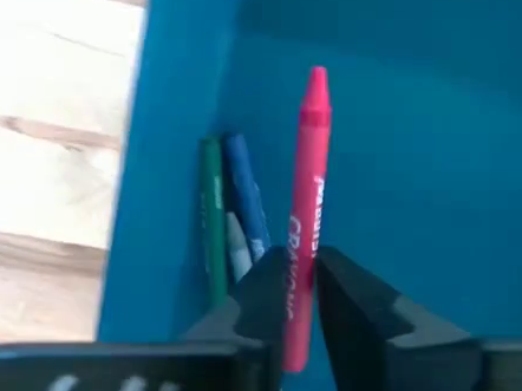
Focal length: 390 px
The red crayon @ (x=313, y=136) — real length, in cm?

7.3 cm

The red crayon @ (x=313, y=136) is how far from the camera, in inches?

3.3 in

